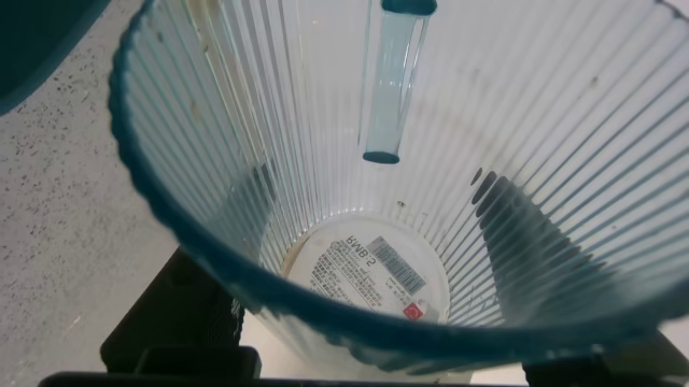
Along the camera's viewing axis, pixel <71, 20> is 11.1 centimeters out.
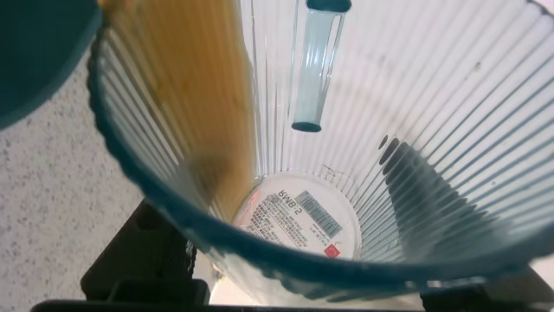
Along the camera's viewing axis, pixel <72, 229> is 26.8 centimeters out.
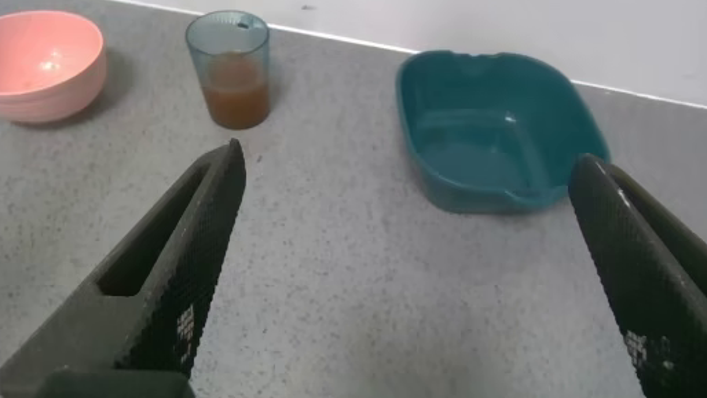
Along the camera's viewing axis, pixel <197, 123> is 52.8 centimeters out.
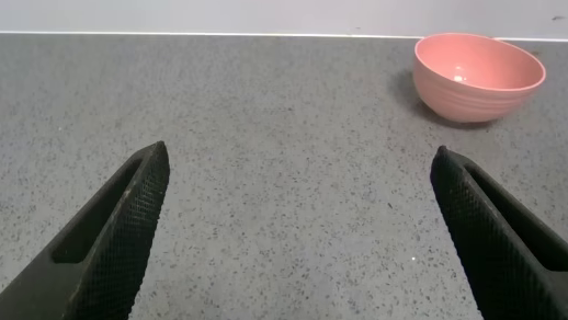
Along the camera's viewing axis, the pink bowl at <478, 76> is 48.0 centimeters out.
